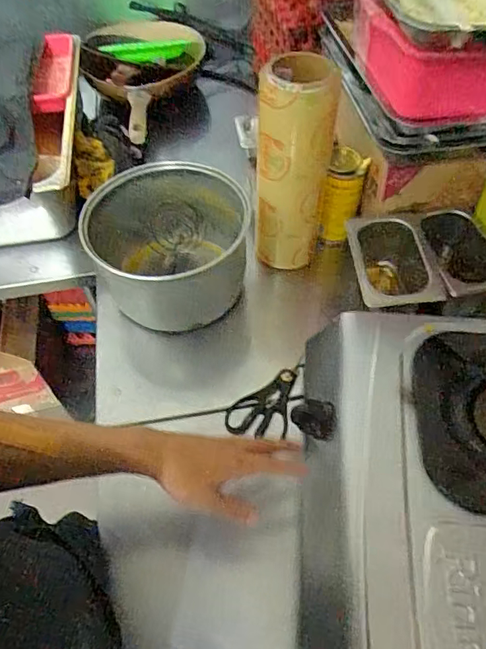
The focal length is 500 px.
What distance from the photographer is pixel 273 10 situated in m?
0.993

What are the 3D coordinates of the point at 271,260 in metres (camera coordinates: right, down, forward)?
(0.048, -0.107, 0.828)

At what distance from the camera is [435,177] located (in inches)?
28.56

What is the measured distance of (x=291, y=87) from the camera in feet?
1.943

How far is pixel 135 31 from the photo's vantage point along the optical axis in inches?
47.79

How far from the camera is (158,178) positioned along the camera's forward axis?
81.7 centimetres

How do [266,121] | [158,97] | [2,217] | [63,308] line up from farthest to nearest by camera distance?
1. [63,308]
2. [158,97]
3. [2,217]
4. [266,121]

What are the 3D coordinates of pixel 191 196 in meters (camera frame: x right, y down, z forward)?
(-0.086, -0.211, 0.819)

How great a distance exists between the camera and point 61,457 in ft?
1.501

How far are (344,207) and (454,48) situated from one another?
288 mm

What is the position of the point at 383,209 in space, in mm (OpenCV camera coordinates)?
(218, -177, 766)

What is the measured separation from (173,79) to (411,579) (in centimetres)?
100.5

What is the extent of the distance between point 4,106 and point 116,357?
0.523m

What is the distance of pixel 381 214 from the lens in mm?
766

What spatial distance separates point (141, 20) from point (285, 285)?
32.79 inches

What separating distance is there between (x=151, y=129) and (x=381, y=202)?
590mm

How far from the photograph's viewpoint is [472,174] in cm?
71.2

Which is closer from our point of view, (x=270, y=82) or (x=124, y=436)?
(x=124, y=436)

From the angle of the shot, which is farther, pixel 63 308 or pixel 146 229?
pixel 63 308

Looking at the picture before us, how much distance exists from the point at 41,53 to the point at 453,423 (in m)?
1.078

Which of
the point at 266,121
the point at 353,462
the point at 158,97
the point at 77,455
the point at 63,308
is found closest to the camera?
the point at 77,455

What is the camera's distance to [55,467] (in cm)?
46.2

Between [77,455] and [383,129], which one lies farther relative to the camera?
[383,129]
